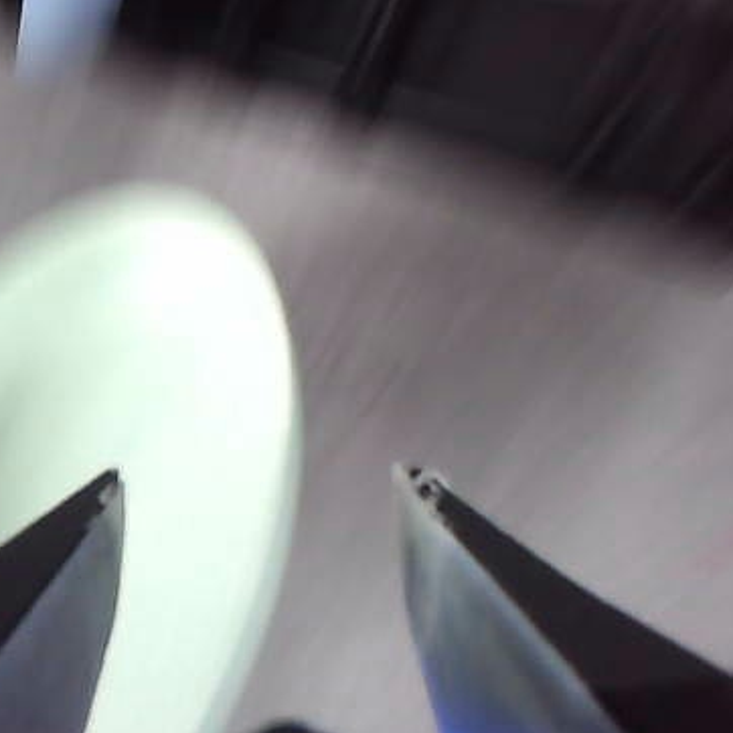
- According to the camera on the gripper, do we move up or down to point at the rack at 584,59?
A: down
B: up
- B
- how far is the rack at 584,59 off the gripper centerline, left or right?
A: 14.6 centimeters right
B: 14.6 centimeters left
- A
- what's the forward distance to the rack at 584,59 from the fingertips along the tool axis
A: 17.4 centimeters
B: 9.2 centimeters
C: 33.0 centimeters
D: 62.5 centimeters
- C
